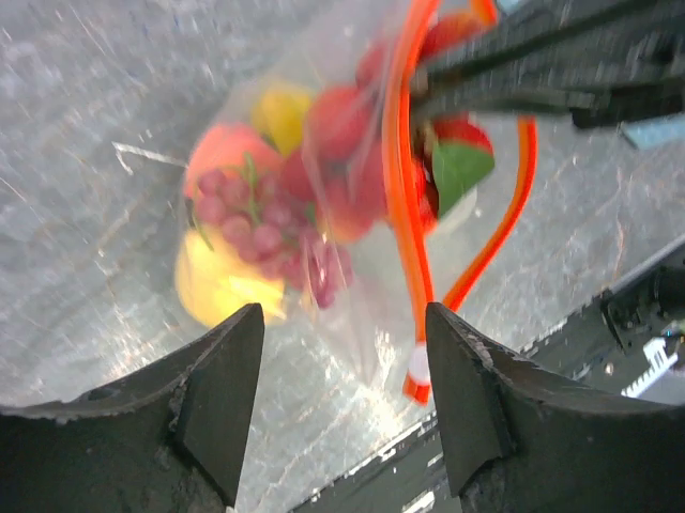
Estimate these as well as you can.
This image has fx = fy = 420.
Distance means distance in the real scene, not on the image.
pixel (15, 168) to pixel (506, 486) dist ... 38 cm
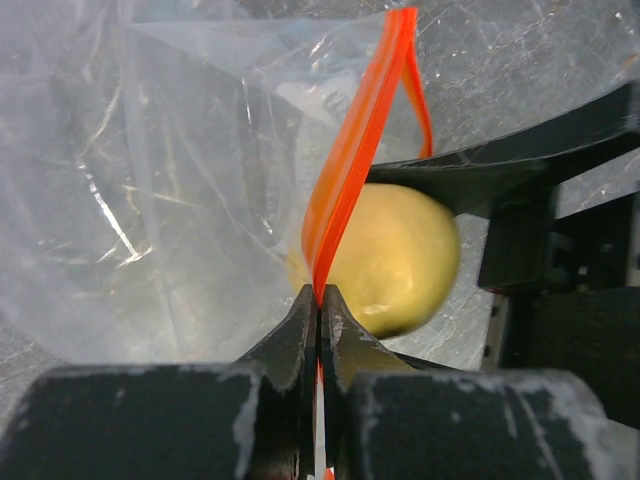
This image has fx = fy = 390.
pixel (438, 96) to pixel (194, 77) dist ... 22 cm
